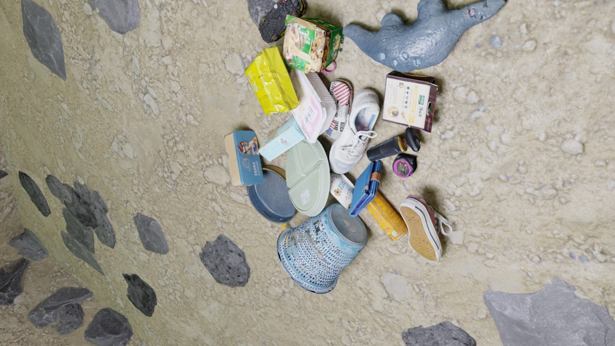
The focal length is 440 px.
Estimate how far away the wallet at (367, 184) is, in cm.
113.4
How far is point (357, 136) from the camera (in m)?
1.048
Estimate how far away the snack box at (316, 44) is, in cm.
104.8
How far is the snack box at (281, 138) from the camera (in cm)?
124.4
